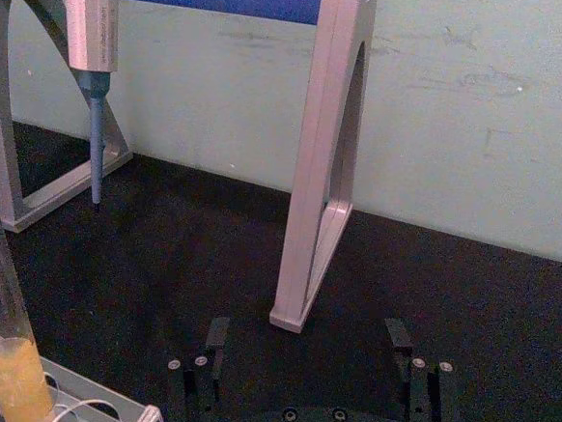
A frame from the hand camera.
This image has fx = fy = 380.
From the camera's point of view, which is nearer: the point at (145,183) or the point at (23,265)?
point at (23,265)
How far is the point at (145,183) from the point at (74,40), in mm? Roughly is fine. Leave out the unit.
220
For this image, determine the depth of the point at (166,65). [mm] Roughly is fine. Leave out the unit.
415
Report the depth value at the point at (549,119). [mm] Roughly is fine. Leave out the unit.
310
